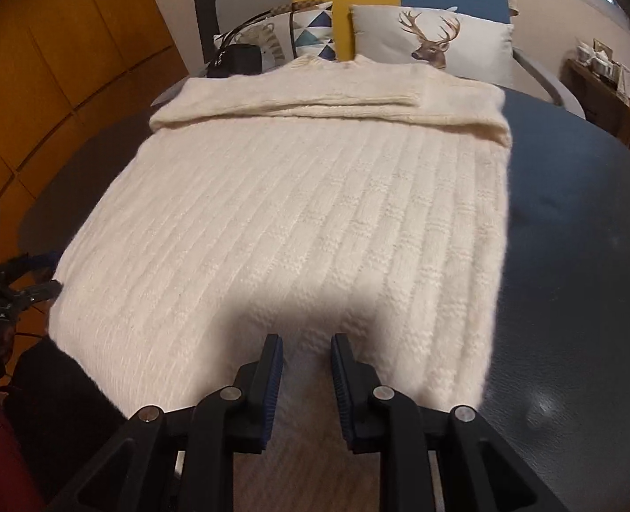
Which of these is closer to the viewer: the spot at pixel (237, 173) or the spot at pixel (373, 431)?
The spot at pixel (373, 431)

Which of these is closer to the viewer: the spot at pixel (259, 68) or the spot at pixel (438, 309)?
The spot at pixel (438, 309)

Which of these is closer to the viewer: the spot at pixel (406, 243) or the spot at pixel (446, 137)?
The spot at pixel (406, 243)

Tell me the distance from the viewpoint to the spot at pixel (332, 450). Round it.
Approx. 10 cm

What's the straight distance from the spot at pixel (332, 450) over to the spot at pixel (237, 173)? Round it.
Approx. 21 cm

